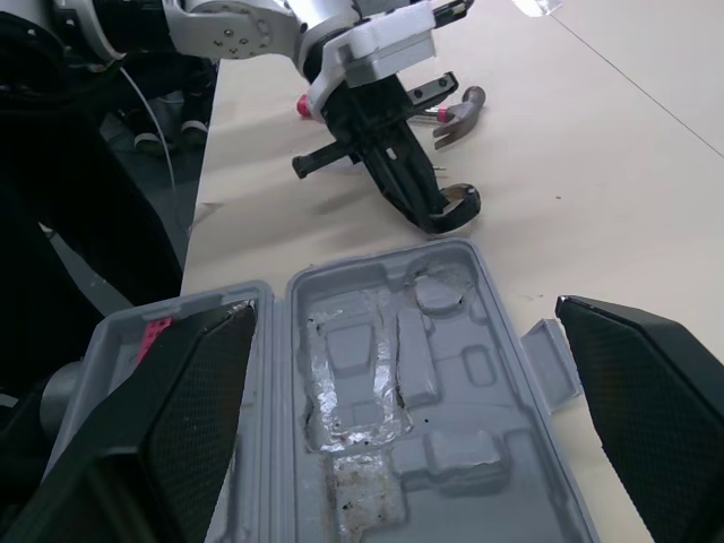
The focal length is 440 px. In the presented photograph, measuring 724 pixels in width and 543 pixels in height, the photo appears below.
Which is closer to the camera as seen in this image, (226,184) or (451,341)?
(451,341)

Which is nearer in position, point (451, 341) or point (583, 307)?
point (583, 307)

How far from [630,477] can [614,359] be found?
20mm

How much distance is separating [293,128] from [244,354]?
1.279 feet

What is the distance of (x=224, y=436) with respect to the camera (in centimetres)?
8.1

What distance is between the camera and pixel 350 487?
0.664ft

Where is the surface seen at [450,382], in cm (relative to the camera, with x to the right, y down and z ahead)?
(4.4, 5.6, 22.7)

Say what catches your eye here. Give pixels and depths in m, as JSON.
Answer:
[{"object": "hammer", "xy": [458, 106], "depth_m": 0.387}]

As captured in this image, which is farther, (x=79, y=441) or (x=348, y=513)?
(x=348, y=513)

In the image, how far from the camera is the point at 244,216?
0.362 m

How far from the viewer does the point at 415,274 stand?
27.7 cm

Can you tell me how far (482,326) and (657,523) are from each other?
0.177 m

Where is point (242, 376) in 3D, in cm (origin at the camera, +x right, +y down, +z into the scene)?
(-2.5, 2.2, 9.2)

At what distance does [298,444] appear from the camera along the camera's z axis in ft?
0.707

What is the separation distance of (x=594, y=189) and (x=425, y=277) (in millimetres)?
149

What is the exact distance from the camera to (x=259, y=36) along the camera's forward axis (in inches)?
11.23

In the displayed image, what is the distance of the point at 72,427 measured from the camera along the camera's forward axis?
0.232 meters

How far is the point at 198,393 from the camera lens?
0.230 ft
